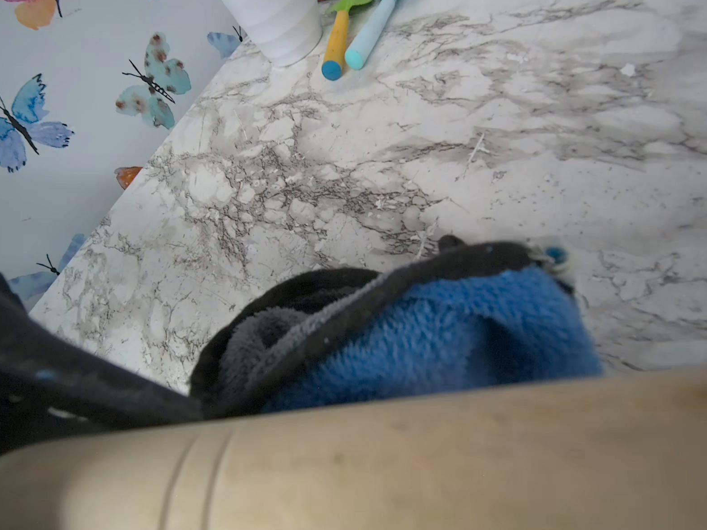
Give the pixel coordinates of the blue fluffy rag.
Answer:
(431, 340)

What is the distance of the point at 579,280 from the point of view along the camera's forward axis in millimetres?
196

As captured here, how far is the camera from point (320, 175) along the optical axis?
1.050 ft

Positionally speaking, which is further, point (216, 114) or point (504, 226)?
point (216, 114)

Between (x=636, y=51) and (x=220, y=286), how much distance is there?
39.8 centimetres

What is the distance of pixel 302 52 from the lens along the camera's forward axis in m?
0.432

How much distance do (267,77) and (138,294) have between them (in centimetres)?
34.9

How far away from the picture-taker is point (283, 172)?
1.133 ft

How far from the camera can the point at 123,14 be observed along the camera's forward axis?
0.456 metres

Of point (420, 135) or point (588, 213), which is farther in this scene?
point (420, 135)

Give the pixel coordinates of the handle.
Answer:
(408, 462)

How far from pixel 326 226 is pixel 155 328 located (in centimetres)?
21.7

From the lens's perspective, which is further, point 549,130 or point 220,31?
point 220,31

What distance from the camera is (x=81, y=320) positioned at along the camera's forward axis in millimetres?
373

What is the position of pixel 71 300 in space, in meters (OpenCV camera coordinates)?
(-0.409, 0.048, 0.402)

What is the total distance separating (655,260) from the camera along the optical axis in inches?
7.39

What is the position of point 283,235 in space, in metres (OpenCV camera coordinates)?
(-0.072, -0.028, 0.303)

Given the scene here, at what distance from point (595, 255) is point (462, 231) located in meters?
0.078

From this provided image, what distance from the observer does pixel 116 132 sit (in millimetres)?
497
